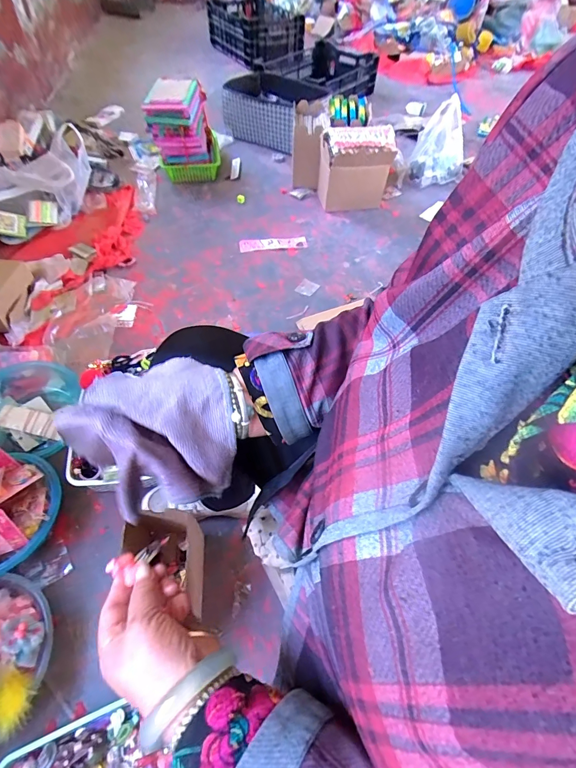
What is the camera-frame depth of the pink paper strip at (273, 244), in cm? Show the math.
Opposite edges: (239, 246), (306, 241)
Physical span across the view: about 23.9 cm
Apparent span = sqrt((306 - 239)^2 + (246 - 241)^2) = 67 px
Focal length: about 370 px
Distance = focal length * physical span / apparent span = 370 * 23.9 / 67 = 132.0 cm
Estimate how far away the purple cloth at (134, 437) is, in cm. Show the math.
Opposite edges: (59, 434), (228, 381)
Physical span across the view: about 15.8 cm
Apparent span = sqrt((228 - 59)^2 + (434 - 381)^2) = 177 px
Distance = focal length * physical span / apparent span = 370 * 15.8 / 177 = 33.0 cm
